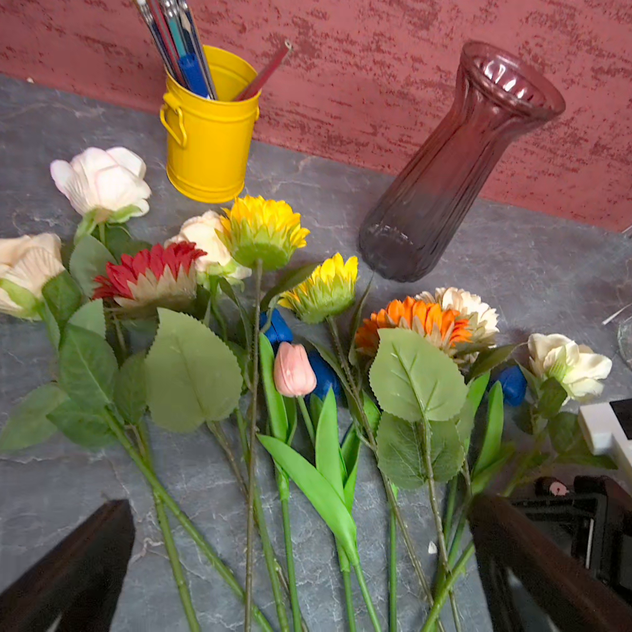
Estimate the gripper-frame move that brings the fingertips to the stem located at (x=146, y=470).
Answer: Go 0.110 meters to the left, 0.118 meters down and 0.115 meters forward.
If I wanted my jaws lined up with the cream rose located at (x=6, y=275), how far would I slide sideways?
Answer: I'd say 0.210 meters to the left.
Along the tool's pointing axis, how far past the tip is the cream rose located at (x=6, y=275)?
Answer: 0.174 meters.
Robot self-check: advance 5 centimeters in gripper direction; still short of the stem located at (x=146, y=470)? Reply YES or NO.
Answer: YES.
